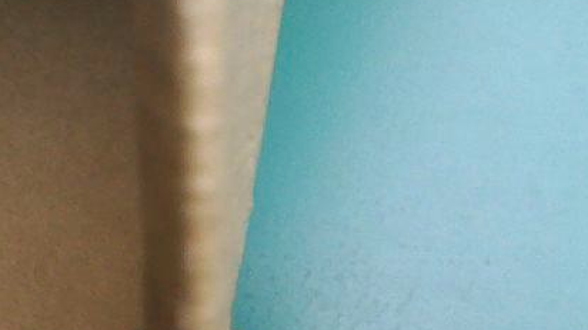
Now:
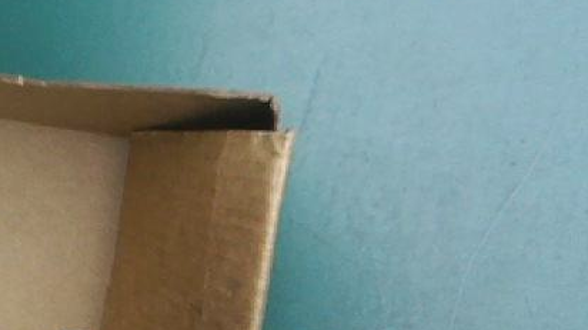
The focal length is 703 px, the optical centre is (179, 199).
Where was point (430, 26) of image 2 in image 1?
out of view
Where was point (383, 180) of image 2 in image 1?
out of view
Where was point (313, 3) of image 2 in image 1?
[507, 281]
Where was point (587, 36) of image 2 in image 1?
out of view
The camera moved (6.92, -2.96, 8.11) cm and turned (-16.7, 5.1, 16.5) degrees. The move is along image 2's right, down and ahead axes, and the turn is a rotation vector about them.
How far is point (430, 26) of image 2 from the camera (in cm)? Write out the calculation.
In image 1: out of view, so can't triangulate
Depth by eye ≈ 27.0 cm
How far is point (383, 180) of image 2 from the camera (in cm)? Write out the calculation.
In image 1: out of view, so can't triangulate
Depth by eye ≈ 26.9 cm
